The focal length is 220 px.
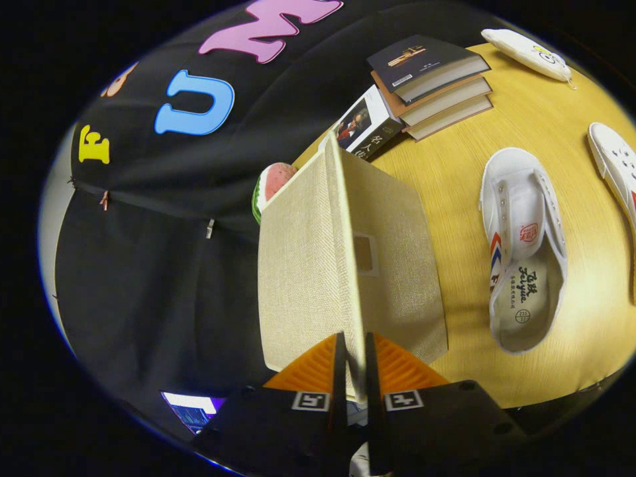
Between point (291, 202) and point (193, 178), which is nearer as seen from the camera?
point (291, 202)

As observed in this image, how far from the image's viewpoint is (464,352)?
0.202 meters

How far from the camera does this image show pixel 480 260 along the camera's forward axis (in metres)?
0.215

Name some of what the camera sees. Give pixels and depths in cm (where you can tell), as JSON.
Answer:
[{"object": "white canvas shoe", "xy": [524, 252]}, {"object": "yellow wooden table", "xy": [458, 172], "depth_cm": 25.8}, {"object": "beige fabric storage box", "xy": [401, 278], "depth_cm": 19.4}, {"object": "watermelon-slice toy", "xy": [272, 185], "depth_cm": 63.1}, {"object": "white pouch", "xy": [527, 50]}]

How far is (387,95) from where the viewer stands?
0.957 feet

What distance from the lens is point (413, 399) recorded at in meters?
0.054

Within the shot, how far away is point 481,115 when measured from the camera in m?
0.217

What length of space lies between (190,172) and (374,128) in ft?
2.880

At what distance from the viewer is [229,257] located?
112.0 cm

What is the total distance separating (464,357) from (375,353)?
21.2 centimetres

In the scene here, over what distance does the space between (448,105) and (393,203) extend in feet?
0.707

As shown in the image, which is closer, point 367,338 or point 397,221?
point 367,338

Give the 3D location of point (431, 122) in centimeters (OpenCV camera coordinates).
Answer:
(17.3, -22.4, 27.1)

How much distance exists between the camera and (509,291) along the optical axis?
15.7cm

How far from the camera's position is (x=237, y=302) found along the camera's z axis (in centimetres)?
104.7

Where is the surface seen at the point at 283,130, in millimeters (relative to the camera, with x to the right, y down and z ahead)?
(-150, -466, 723)

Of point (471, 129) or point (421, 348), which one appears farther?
point (471, 129)

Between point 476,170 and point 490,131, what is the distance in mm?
86
